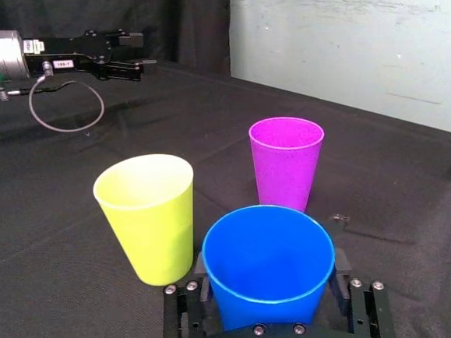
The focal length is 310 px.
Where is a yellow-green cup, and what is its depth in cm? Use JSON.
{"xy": [143, 195], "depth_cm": 23.0}
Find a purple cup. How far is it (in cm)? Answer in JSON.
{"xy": [285, 153], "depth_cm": 23.6}
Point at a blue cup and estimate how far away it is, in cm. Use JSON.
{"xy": [268, 255], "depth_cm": 18.1}
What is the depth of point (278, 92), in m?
0.603
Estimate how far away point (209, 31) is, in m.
0.901
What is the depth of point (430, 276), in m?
0.230
